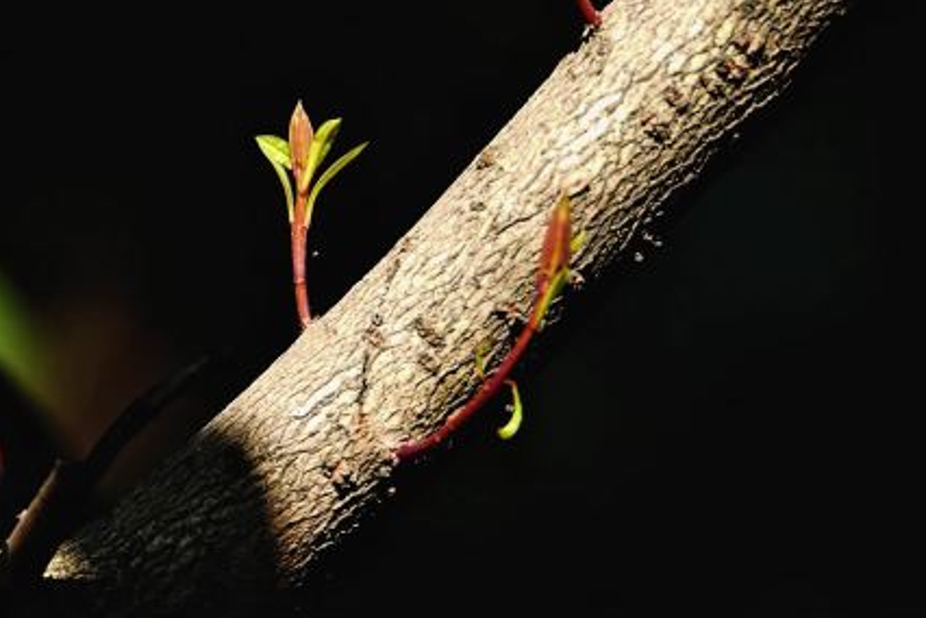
Operator: Give me the range from the camera to the young sprout @ (533,323). [centimeters]
Robot: 31.5
Operator: Distance of the red stem @ (472,401) from the lens, in centimeters?
Robot: 32.3
Operator: How far is the spot at pixel (279,460) from where the picture was taken, in centimeters?
Robot: 32.9
Operator: How far does the pair of young leaves @ (305,162) lie from the point of view of this shot, in centimeters?
Robot: 34.2
Operator: the spot at pixel (755,11) further than 60 cm from cam
Reply YES or NO.
Robot: NO
Operator: Can you estimate how far the young sprout @ (533,323) is from the red stem @ (472,401), in centimeters?
Robot: 1.6
